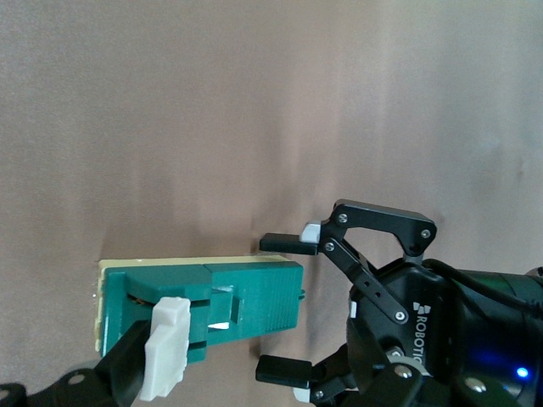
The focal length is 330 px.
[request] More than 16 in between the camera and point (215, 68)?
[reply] no
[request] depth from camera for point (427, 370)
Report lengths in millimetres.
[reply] about 173 mm
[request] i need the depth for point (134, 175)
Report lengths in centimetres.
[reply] about 18.3 cm
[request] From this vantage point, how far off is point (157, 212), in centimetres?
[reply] about 19.2 cm
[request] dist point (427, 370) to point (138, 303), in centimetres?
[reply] about 15.3 cm
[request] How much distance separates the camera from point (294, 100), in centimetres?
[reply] about 23.7 cm
